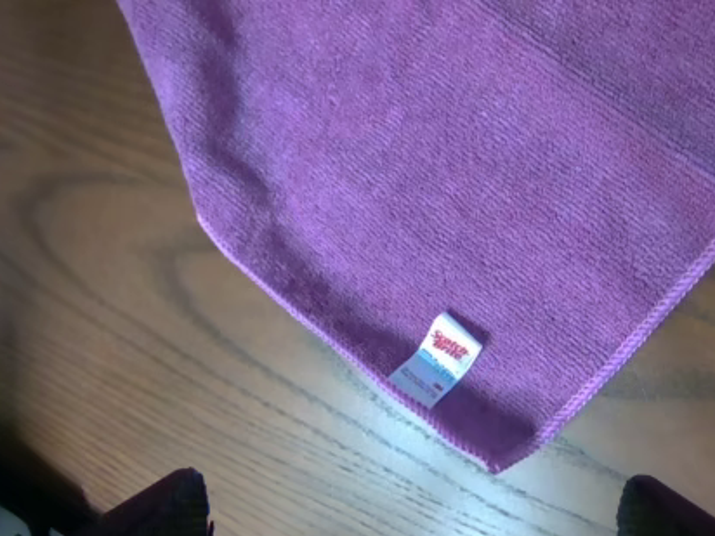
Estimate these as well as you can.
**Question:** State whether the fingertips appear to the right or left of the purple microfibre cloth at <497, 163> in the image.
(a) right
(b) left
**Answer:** b

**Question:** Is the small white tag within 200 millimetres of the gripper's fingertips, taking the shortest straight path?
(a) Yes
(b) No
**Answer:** a

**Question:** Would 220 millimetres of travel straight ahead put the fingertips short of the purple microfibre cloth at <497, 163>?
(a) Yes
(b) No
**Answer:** b

